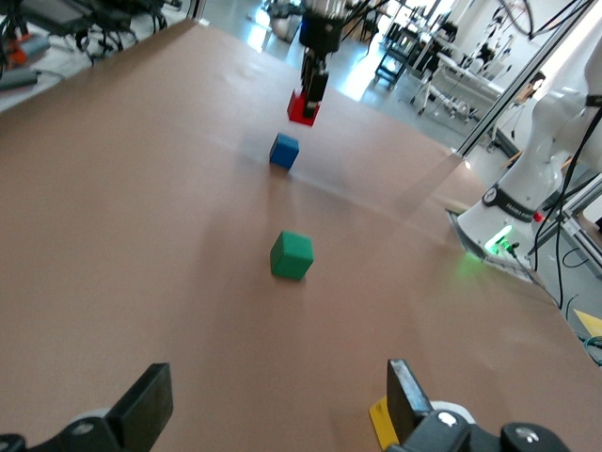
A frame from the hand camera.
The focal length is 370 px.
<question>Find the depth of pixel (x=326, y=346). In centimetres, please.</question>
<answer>50.0 centimetres</answer>
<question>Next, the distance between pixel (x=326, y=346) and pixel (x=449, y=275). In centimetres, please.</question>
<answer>41.4 centimetres</answer>
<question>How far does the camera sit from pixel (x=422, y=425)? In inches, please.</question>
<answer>4.1 inches</answer>
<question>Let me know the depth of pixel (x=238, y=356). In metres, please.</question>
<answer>0.429 metres</answer>
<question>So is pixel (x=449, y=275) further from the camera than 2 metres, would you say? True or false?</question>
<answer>false</answer>
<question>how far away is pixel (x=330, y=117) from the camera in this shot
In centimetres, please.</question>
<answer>121.1 centimetres</answer>
